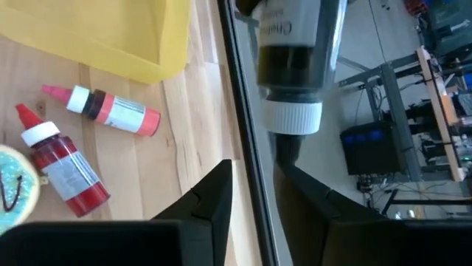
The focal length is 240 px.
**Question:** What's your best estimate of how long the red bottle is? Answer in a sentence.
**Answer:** It's about 121 millimetres long.

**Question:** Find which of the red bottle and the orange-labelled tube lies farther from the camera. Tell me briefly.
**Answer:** Farther: the orange-labelled tube

